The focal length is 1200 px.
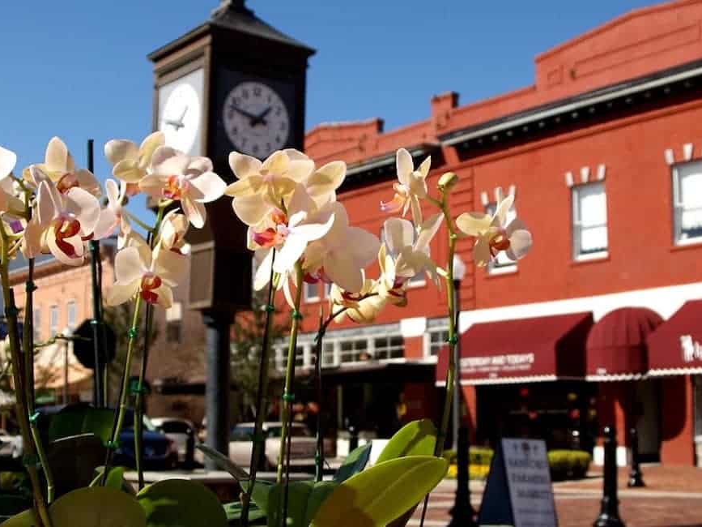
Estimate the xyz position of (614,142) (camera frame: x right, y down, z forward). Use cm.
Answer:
(500, -230, 2283)

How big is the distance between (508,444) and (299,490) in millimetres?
6758

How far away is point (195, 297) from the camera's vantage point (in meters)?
7.34

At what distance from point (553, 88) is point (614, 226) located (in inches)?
131

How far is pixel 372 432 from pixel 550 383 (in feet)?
20.3

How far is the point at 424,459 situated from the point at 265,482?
0.93ft

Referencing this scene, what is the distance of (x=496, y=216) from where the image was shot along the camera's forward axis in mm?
1799

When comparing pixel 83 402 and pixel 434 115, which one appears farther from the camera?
pixel 434 115

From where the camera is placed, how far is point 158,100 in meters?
7.97

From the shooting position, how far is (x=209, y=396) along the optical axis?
6.87 m

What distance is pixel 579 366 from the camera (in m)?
22.4

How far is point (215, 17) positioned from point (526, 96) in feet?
59.4

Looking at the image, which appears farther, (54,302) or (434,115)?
(54,302)

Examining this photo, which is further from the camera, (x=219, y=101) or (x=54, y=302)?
(x=54, y=302)

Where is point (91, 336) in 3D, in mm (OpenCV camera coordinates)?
(-594, 168, 2726)

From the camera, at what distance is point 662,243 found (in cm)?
2179

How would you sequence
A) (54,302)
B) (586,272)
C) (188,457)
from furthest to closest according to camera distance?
(54,302), (586,272), (188,457)

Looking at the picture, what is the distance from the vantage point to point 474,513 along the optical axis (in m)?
10.5

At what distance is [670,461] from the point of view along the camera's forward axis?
21259 mm

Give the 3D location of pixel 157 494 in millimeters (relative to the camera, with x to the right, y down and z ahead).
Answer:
(-218, 260, 1346)

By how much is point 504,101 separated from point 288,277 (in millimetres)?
24413

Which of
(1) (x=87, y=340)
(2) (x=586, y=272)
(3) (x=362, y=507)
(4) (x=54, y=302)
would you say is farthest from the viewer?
(4) (x=54, y=302)

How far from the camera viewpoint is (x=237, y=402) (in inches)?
1264
